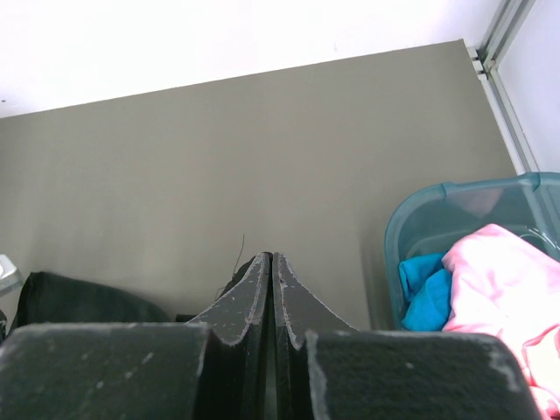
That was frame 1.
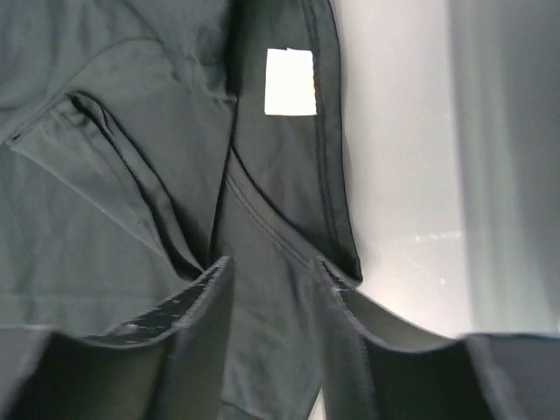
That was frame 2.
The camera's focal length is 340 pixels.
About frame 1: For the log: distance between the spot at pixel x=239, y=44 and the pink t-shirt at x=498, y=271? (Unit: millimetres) 486 mm
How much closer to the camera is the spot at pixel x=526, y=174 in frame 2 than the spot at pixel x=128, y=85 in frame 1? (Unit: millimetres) 453 mm
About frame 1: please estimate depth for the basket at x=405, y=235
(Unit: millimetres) 390 mm
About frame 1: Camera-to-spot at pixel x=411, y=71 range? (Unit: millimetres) 552 mm
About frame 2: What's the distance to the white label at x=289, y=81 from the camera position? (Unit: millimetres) 174 mm
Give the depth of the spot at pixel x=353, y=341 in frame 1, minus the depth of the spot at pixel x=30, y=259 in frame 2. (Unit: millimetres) -223 mm
